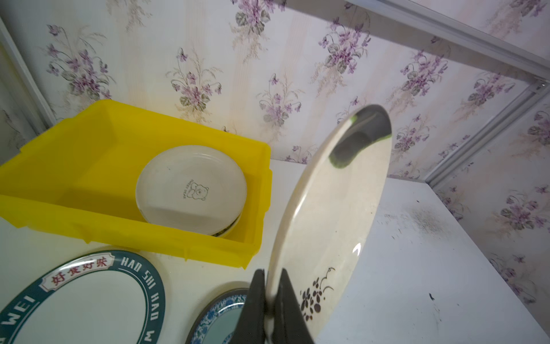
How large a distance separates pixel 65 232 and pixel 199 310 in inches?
9.13

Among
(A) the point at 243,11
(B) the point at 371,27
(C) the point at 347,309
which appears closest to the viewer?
(C) the point at 347,309

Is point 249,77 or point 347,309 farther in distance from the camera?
point 249,77

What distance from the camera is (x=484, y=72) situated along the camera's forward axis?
20.00 inches

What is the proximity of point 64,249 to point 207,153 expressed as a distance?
26.8 centimetres

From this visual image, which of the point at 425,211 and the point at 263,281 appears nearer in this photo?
the point at 263,281

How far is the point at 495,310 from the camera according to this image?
0.431 metres

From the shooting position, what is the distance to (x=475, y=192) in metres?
0.642

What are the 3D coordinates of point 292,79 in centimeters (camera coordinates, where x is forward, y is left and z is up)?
(48.2, -5.2, 21.0)

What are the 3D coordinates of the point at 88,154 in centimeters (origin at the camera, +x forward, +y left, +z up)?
(37.9, 36.0, 2.8)

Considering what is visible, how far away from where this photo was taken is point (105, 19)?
1.231 ft

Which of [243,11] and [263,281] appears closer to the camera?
[263,281]

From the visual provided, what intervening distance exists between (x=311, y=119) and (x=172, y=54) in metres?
0.370

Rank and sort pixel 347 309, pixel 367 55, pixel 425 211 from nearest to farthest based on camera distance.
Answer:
pixel 347 309
pixel 367 55
pixel 425 211

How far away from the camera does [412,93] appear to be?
1.753 ft

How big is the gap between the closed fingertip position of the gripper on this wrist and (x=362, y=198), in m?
0.109

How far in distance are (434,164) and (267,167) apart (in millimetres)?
697

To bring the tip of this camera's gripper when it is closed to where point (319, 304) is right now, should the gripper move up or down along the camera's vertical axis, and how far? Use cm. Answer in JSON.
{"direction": "down", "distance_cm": 4.7}

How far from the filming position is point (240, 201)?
1.276 ft

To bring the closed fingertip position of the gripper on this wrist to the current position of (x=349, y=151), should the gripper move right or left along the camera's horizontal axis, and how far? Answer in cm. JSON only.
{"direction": "right", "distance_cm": 5.2}

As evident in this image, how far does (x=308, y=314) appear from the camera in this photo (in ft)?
0.451

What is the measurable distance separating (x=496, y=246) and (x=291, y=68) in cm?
78.1

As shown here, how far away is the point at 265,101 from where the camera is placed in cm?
50.6

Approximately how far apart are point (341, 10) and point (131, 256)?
1.901 feet

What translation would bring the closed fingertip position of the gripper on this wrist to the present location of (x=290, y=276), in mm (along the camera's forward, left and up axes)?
(24, -13, -10)

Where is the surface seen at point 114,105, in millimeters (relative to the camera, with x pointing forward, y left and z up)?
(399, 325, 124)

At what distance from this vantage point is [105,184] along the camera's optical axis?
375 mm
